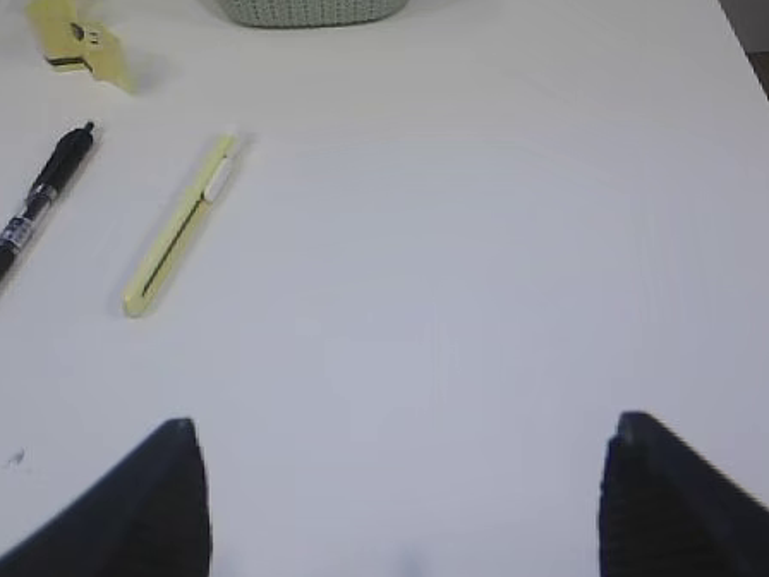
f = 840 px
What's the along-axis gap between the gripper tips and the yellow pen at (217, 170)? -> 32.3 cm.
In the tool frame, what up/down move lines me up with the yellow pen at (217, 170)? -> Down by 6.5 cm.
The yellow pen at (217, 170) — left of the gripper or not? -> Yep.
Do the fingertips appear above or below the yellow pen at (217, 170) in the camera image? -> Below.
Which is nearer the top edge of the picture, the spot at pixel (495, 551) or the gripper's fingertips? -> The gripper's fingertips.
